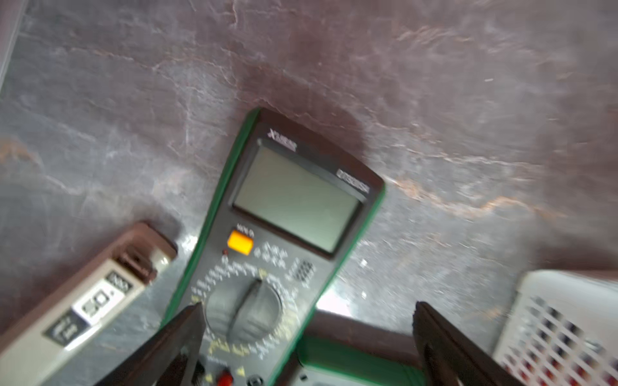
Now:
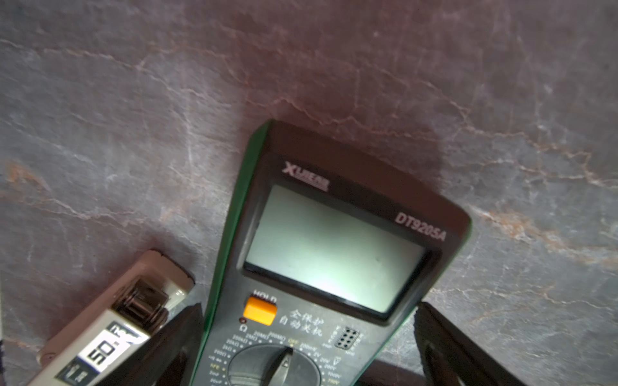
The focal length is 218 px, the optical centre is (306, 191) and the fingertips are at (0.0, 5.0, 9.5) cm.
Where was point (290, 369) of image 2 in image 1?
[257, 299]
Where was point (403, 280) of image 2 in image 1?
[343, 224]
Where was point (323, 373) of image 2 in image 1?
[284, 305]
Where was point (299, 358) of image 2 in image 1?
[266, 290]
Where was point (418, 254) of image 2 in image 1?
[352, 204]
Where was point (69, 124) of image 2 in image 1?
[80, 107]
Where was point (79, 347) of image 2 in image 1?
[74, 298]
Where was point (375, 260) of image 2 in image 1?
[324, 207]
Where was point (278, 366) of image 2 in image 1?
[248, 297]
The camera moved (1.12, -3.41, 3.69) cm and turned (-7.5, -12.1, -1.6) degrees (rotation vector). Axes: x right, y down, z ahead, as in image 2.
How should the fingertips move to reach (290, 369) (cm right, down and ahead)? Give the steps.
In image 1: (257, 299)
Lens distortion: small
Corrected for the turn = (257, 299) rotated by (7.5, 12.1, 1.6) degrees = (303, 263)
Shift in y = 263 - 369 = -106 px
Pixels from centre = 263 - 191 = 72 px
Depth = (focal length * move down - pixels from centre * move ahead) / shift = (218 * (-3.41) - 72 * 3.69) / (-106) = (-743.38 - 265.68) / (-106) = -1009.06 / (-106) = 9.5 cm
Right of the camera ≈ -0.7 cm
Down from the camera ≈ 7.3 cm
Offset = (right, down, depth) - fingertips = (-0.7, 7.3, 9.5) - (0.0, 5.0, 9.5) = (-0.7, 2.3, 0.0) cm
Between the fingers? no
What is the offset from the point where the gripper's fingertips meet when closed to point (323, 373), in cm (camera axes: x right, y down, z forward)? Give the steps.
In image 1: (284, 305)
Lens distortion: small
Corrected for the turn = (284, 305) rotated by (7.5, 12.1, 1.6) degrees = (328, 271)
Shift in y = 271 - 373 = -102 px
Pixels from centre = 271 - 191 = 80 px
Depth = (focal length * move down - pixels from centre * move ahead) / shift = (218 * (-3.41) - 80 * 3.69) / (-102) = (-743.38 - 295.2) / (-102) = -1038.58 / (-102) = 10.2 cm
Right of the camera ≈ 0.8 cm
Down from the camera ≈ 8.0 cm
Offset = (right, down, depth) - fingertips = (0.8, 8.0, 10.2) - (0.0, 5.0, 9.5) = (0.8, 3.0, 0.7) cm
Between the fingers? no
